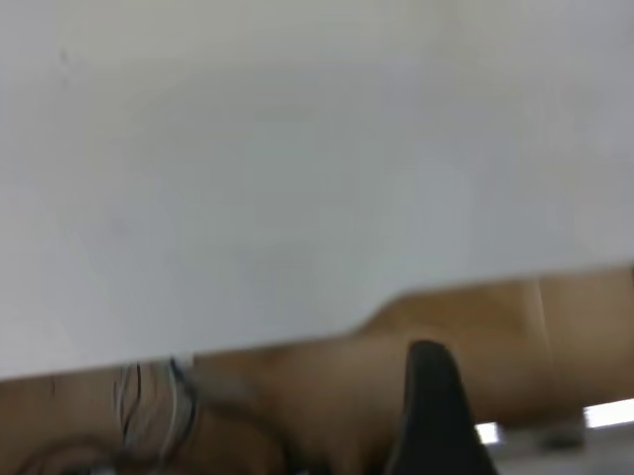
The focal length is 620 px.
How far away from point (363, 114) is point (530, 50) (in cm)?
13.7

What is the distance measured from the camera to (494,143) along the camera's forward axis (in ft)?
1.528

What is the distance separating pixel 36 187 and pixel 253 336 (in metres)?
0.195

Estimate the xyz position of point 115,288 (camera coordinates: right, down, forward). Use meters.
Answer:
(-0.145, 0.037, 0.451)

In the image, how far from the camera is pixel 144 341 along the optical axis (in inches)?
17.49

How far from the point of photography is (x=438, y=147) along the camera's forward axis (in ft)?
1.528

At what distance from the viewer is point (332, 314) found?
44.6 centimetres

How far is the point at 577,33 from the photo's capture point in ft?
1.575

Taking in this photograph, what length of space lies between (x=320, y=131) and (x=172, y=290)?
0.526ft

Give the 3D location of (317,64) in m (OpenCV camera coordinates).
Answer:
(0.000, -0.133, 0.478)

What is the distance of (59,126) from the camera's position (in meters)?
0.472

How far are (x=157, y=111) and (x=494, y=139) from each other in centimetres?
25.4

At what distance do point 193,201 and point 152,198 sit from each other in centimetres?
3.0

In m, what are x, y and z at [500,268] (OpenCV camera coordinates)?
(0.133, 0.023, 0.450)

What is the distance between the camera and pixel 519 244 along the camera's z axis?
0.453 meters

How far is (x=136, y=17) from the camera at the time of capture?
485mm

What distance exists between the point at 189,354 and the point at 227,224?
0.098m

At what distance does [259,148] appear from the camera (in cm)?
46.7
